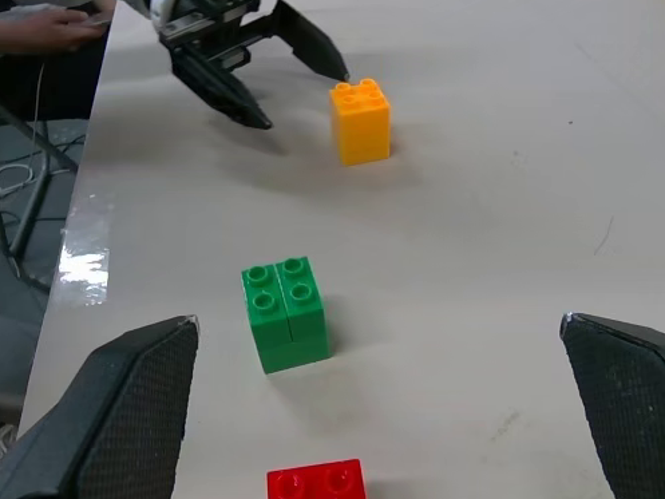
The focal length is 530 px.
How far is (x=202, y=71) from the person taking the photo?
1.085ft

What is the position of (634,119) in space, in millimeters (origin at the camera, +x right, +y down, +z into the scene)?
(202, -87, 356)

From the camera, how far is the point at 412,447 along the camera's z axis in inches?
8.02

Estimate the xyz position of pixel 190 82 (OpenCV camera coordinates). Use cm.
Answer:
(-9.1, -10.7, 34.2)

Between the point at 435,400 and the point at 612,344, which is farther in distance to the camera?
the point at 435,400

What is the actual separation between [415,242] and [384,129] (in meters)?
0.079

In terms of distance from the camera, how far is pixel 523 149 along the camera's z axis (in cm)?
33.7

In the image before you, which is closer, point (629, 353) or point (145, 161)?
point (629, 353)

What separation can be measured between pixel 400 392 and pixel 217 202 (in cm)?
16.4

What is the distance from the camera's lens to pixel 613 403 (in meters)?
0.083

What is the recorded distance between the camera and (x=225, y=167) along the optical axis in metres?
0.342

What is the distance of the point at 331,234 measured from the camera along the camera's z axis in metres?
0.292

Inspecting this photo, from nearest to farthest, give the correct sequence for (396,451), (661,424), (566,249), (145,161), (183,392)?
1. (661,424)
2. (183,392)
3. (396,451)
4. (566,249)
5. (145,161)

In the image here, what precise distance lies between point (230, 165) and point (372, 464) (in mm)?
214

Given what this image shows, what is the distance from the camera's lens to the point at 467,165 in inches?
12.96

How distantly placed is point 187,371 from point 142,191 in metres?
0.261

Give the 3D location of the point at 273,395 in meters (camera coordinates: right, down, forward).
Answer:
(-0.025, 0.063, 0.225)

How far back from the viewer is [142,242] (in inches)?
11.74

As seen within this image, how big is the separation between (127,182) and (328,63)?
166 mm

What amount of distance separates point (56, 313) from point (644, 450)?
266 mm

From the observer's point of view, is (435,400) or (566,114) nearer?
(435,400)

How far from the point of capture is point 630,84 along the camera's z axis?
0.388 m

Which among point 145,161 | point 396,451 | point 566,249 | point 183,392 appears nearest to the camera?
point 183,392
